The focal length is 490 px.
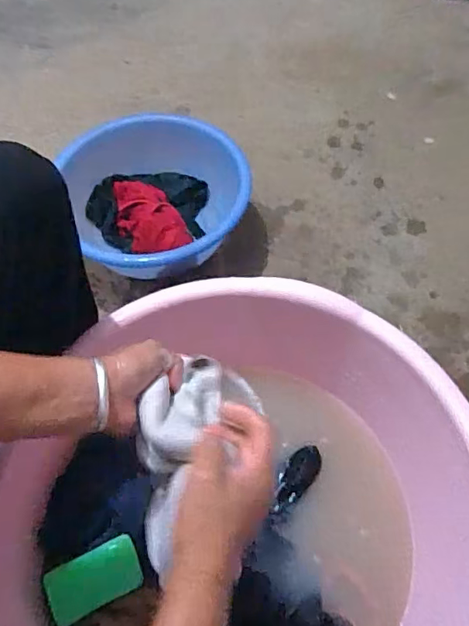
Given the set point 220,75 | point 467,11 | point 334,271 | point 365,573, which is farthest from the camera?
point 467,11

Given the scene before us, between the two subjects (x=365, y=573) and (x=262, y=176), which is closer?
(x=365, y=573)

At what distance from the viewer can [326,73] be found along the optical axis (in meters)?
1.244

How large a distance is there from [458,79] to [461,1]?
14.41 inches

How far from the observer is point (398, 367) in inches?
25.58

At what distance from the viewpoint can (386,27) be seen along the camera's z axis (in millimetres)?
1346

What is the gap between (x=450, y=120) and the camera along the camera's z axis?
113.3 cm

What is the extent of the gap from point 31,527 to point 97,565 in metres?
0.087

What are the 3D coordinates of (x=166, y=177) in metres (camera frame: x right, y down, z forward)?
(-0.138, -0.276, 1.007)

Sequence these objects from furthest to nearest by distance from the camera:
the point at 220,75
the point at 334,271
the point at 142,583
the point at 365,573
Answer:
the point at 220,75 → the point at 334,271 → the point at 365,573 → the point at 142,583

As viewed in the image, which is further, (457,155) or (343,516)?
(457,155)

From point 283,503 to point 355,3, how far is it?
138.5 cm

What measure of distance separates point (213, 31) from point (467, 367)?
3.495ft

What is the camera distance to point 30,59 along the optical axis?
126.5 centimetres

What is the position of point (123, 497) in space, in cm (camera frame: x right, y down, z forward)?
(-13.6, 22.5, 60.5)

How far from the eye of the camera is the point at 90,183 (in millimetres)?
935

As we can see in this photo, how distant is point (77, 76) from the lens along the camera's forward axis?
125.6 cm

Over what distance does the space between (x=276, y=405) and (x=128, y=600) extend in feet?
1.062

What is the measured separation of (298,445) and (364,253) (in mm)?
409

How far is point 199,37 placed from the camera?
1.296m

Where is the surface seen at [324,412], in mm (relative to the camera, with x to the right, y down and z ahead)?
(136, 149, 746)

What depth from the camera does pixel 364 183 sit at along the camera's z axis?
105.2cm

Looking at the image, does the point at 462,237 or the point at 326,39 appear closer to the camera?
the point at 462,237
